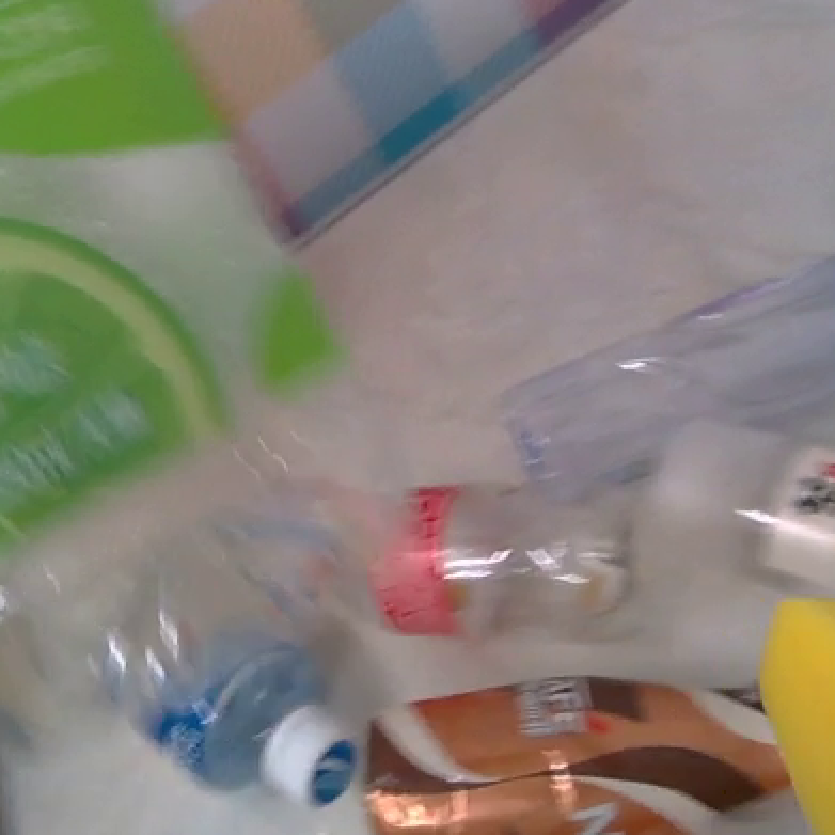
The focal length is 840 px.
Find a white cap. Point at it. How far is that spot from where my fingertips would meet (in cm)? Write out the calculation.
Where the fingertips would meet: at (353, 648), depth ≈ 9.3 cm
White cap: at (310, 754), depth ≈ 30.4 cm
Forward = object depth − fingertip depth = 30.4 − 9.3 = 21.1 cm
Right of the fingertips ≈ -1.2 cm
Down from the fingertips ≈ 11.9 cm
Total distance = √(forward² + right² + down²) = √(21.1² + (-1.2)² + 11.9²) = 24.3 cm
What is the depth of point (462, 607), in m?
0.32
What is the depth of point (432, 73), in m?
0.71
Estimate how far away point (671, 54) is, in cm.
57.6
